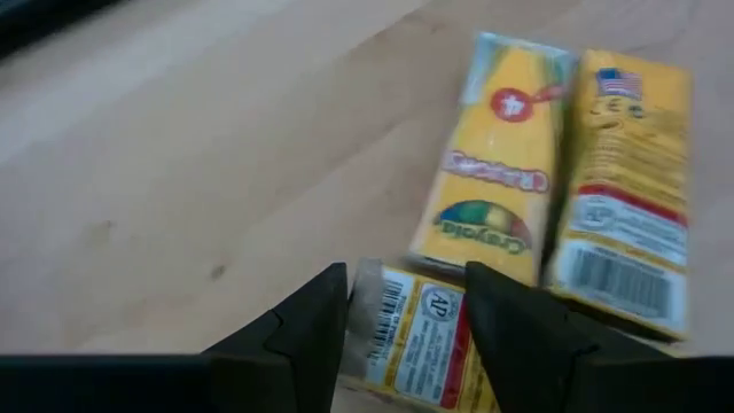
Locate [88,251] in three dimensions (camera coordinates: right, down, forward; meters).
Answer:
(-0.090, 0.013, 0.118)

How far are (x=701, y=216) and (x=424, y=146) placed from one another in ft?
0.261

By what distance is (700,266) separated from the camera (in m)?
0.097

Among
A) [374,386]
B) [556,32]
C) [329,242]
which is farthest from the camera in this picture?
[556,32]

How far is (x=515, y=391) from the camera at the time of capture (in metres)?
0.076

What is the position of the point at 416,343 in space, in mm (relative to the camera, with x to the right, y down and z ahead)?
(12, 33, 91)

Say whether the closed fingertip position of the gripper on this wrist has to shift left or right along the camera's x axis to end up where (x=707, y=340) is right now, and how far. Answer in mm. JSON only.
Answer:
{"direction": "right", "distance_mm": 74}

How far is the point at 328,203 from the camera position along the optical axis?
115 mm

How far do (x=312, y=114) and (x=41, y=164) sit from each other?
0.326ft

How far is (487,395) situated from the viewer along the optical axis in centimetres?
8.7

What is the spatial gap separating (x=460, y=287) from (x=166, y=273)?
87mm

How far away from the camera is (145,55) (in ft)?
0.475

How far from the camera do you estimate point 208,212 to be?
0.387 ft

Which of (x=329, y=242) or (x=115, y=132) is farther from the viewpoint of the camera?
(x=115, y=132)

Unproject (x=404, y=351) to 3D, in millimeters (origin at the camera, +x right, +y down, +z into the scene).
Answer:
(8, 35, 91)

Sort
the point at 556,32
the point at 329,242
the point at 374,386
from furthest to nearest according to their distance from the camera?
1. the point at 556,32
2. the point at 329,242
3. the point at 374,386

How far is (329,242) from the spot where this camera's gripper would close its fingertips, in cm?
2.4

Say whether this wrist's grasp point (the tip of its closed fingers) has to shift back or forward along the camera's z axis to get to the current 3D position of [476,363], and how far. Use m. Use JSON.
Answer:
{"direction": "back", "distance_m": 0.020}

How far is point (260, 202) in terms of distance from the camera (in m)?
0.117

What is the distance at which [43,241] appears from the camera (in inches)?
4.76

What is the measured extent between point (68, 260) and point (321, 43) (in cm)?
11.3

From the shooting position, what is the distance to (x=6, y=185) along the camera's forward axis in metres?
0.130

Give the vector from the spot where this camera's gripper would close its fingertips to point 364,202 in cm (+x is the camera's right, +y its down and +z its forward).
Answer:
(-1.2, -2.1, 0.4)

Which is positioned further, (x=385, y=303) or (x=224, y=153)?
(x=224, y=153)

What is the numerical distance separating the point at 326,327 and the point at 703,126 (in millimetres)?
125
